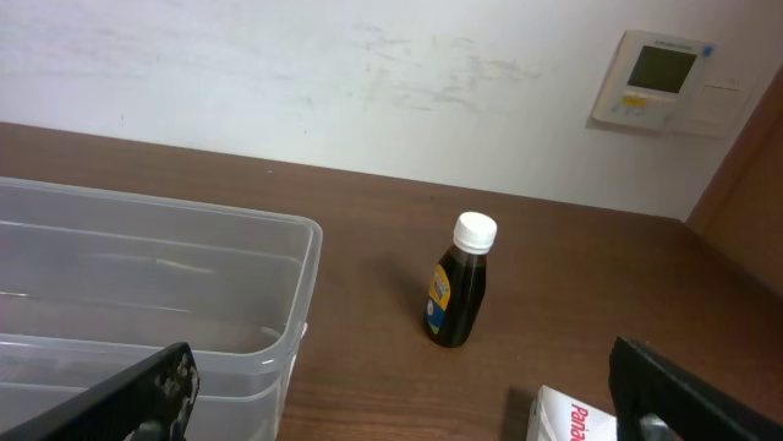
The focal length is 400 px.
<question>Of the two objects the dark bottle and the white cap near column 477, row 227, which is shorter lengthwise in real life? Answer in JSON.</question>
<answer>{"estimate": "white cap"}</answer>
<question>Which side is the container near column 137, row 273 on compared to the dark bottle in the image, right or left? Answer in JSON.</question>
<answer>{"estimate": "left"}</answer>
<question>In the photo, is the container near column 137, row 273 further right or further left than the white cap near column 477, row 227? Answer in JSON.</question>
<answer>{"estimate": "left"}</answer>
